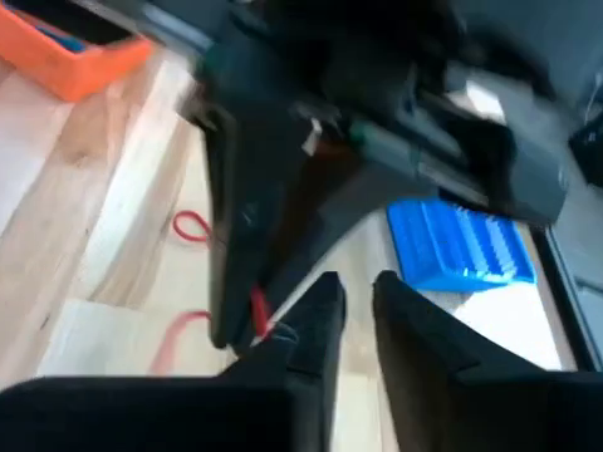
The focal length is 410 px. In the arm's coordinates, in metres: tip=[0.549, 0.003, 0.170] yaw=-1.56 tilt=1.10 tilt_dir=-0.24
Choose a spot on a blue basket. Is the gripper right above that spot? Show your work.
Blue basket: pixel (461, 252)
Where the gripper would land: (209, 428)
Gap right in the image ≈ 0.220 m
Gap up in the image ≈ 0.184 m
Image right, in the arm's axes = (cos(yaw), sin(yaw)) = (cos(-1.56), sin(-1.56)) = (0.011, -1.000)
Image up, in the arm's axes = (-sin(yaw), cos(yaw)) = (1.000, 0.011)
Move = gap right × image right + gap up × image up = 0.220 × (0.011, -1.000) + 0.184 × (1.000, 0.011) = (0.186, -0.218) m
New position = tip + move = (0.549, 0.003) + (0.186, -0.218) = (0.735, -0.215) m
Distance to move = √(0.186² + (-0.218)²) = 0.287 m
Lined up (within 0.02 m)? 0.287 ≥ 0.02, so no
